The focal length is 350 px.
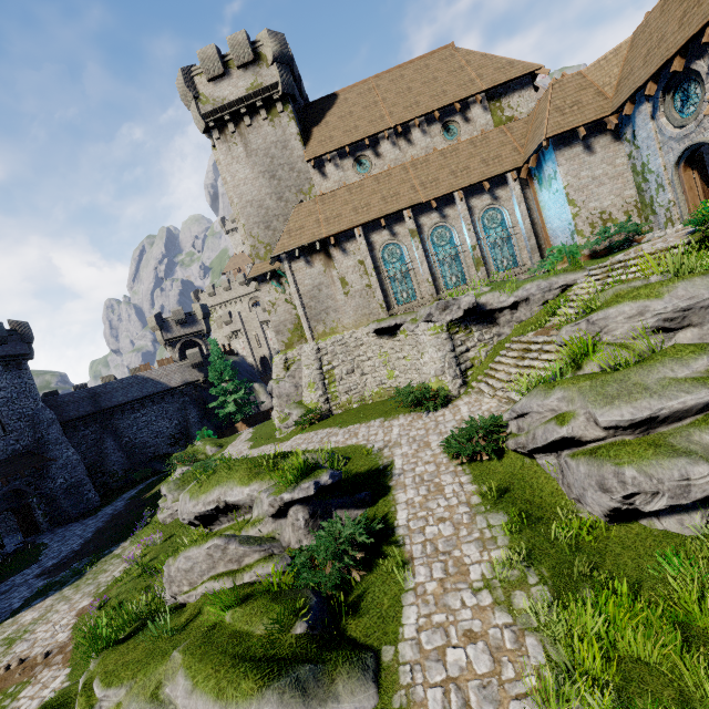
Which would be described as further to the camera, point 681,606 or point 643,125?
point 643,125

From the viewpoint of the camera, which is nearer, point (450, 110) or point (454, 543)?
point (454, 543)

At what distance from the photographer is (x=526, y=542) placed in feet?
21.7

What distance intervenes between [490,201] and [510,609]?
20.2m

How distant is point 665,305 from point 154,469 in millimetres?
43067

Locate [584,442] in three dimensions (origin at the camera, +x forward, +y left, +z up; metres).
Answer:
(7.08, -4.59, -1.76)

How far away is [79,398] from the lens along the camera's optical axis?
35.4 metres

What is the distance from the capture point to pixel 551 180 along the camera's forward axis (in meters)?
17.9

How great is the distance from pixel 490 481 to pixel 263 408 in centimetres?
3703

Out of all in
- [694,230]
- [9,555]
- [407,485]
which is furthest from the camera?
[9,555]

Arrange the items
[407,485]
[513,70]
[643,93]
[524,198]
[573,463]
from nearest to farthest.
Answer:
1. [573,463]
2. [407,485]
3. [643,93]
4. [524,198]
5. [513,70]

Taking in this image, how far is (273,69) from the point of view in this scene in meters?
23.2

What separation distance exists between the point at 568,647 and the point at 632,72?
69.2 ft

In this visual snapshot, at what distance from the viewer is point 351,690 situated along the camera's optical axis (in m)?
4.84

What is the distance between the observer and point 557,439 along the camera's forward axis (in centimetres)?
728

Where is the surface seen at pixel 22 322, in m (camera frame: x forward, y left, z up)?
(30.44, 28.49, 2.71)

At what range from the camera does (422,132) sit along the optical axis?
75.3 ft

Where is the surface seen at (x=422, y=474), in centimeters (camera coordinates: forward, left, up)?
(1014, -195, -344)

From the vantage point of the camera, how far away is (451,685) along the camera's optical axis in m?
4.70

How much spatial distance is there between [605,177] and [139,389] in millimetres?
42953

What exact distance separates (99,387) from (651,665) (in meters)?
44.5

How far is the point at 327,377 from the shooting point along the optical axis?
70.0ft
